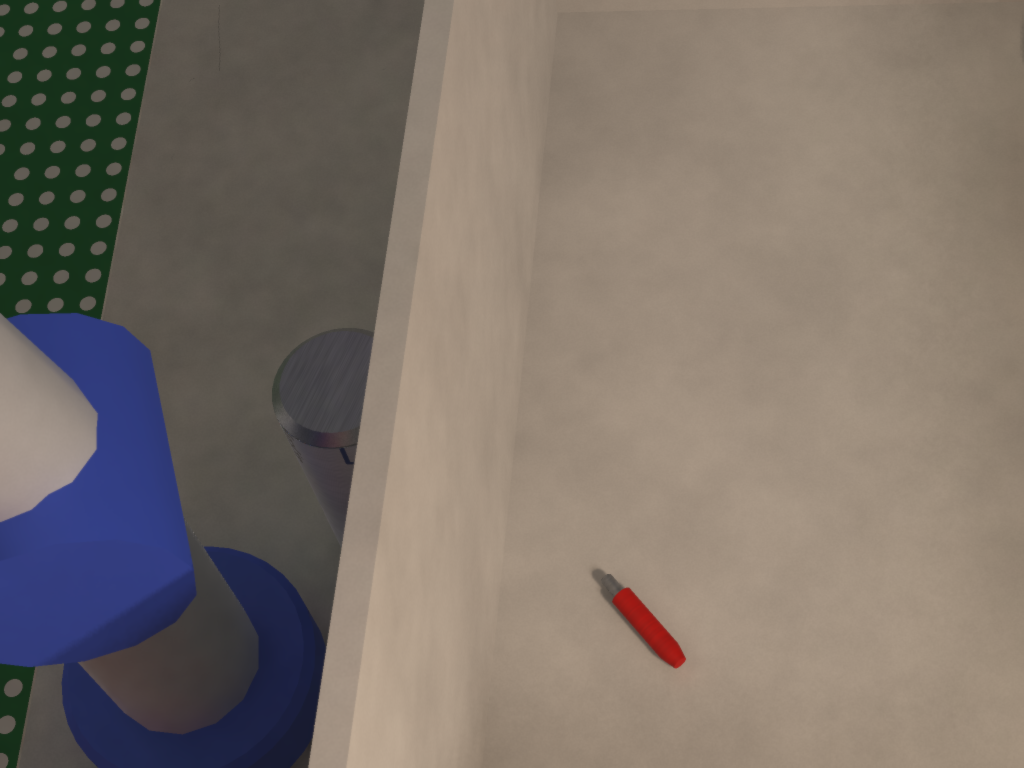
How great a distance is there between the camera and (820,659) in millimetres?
714

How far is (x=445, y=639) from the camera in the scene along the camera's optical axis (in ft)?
2.066

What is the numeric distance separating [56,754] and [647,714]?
252 millimetres

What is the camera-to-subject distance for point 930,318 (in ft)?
2.592

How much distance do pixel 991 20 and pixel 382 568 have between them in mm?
505

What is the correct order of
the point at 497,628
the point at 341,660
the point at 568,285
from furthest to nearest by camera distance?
1. the point at 568,285
2. the point at 497,628
3. the point at 341,660

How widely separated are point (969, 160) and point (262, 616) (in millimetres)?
398

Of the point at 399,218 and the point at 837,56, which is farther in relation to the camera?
the point at 837,56

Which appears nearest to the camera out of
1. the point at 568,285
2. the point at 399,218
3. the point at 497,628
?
the point at 399,218

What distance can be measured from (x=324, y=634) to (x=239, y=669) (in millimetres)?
66

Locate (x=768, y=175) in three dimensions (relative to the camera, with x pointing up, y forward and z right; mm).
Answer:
(101, 843, 125)

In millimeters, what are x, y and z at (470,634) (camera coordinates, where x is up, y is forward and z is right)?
(-98, 680, -16)

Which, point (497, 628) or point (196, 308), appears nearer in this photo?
point (497, 628)

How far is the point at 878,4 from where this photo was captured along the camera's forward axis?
0.889 meters

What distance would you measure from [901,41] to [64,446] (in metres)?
0.513

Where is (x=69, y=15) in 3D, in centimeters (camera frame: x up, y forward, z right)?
(48.5, 228.3, -58.2)

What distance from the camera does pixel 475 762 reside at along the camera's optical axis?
0.694 metres

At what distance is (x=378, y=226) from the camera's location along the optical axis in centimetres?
86.2

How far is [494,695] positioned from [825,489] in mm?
169

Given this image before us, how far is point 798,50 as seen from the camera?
880 mm

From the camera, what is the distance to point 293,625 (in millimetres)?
718

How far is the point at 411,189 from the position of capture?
1.940 ft

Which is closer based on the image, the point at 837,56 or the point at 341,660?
the point at 341,660
